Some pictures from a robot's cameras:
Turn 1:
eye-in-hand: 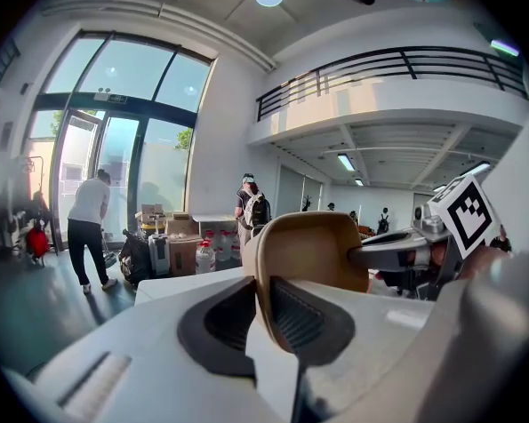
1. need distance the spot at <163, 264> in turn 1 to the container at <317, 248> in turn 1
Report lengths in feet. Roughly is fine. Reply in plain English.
About 6 feet apart.
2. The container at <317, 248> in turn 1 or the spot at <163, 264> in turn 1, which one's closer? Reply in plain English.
The container at <317, 248> in turn 1 is closest.
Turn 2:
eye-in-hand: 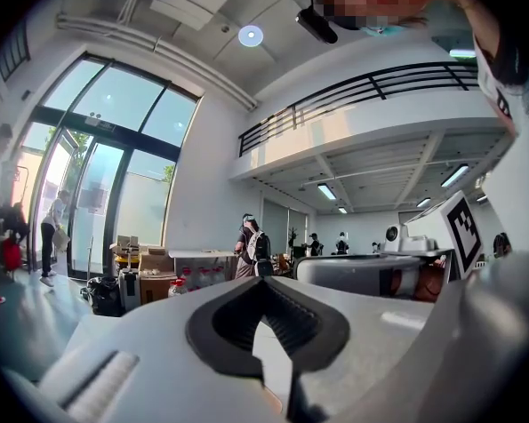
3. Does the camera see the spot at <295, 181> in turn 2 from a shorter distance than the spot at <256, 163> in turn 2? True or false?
false
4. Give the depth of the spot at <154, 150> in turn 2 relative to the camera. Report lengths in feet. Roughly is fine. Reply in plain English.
The spot at <154, 150> in turn 2 sits about 6 feet away.
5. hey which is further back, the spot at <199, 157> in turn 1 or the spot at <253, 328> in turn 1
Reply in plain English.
The spot at <199, 157> in turn 1 sits farther back.
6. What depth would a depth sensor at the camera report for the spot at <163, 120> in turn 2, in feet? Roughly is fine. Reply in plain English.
7 feet or so.
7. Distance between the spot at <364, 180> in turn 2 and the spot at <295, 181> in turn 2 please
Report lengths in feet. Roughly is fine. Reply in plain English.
It's about 6 feet.
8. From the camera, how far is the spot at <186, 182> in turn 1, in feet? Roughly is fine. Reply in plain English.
The camera is 7 feet from the spot at <186, 182> in turn 1.
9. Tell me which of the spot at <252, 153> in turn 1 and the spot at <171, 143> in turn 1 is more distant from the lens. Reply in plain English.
It's the spot at <252, 153> in turn 1.
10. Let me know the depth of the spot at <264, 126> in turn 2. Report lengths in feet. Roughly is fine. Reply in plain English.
Around 9 feet.
